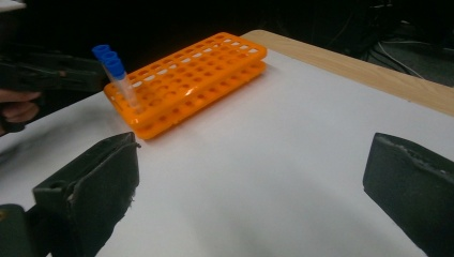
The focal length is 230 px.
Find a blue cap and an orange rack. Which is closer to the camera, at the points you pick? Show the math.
Blue cap: pixel (100, 49), depth: about 27.5 cm
Orange rack: pixel (182, 82), depth: about 33.6 cm
Comparison: 27.5 < 33.6
Answer: blue cap
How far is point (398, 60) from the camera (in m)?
1.455
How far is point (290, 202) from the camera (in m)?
0.233
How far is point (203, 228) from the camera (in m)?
0.227
